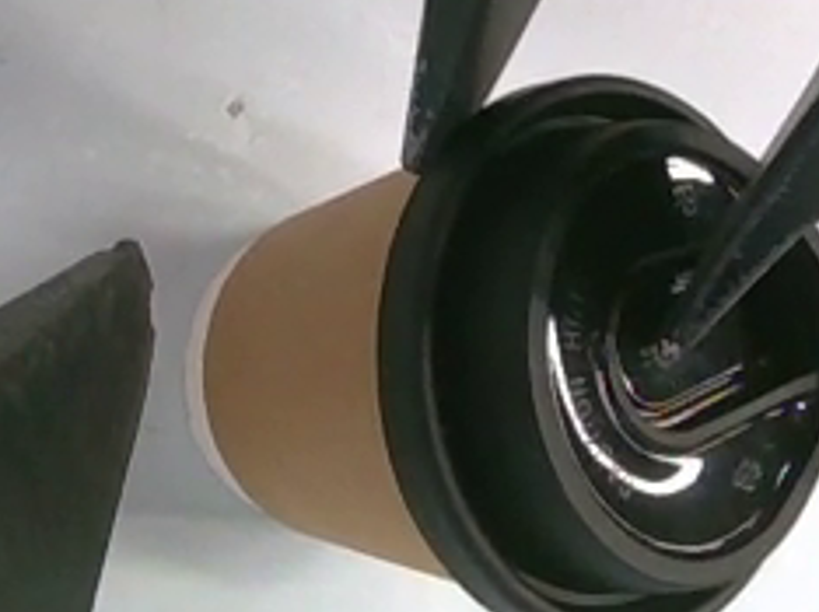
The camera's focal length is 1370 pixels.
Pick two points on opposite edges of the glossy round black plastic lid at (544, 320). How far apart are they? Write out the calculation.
Real size ≈ 7.9 cm
Endpoints: (409, 204), (786, 527)
Apparent size = √((786 - 409)² + (527 - 204)²) = 496 px
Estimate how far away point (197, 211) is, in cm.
26.9
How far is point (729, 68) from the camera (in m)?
0.387
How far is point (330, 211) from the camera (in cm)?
24.7
